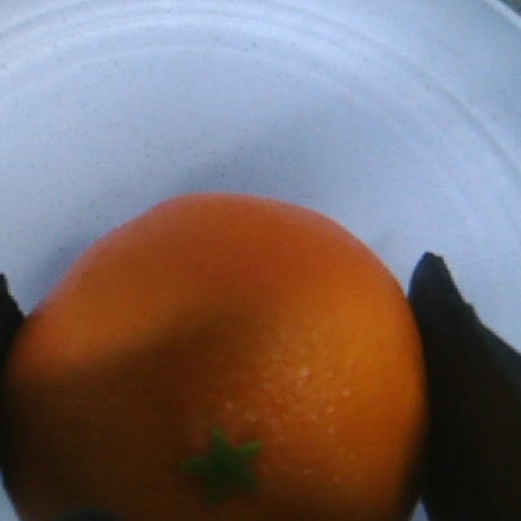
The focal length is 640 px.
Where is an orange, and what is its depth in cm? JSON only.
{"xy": [229, 331], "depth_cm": 8.7}
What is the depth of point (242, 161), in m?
0.176
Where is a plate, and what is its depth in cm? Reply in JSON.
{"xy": [68, 68], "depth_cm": 17.9}
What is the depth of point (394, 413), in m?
0.090
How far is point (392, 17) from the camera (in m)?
0.175
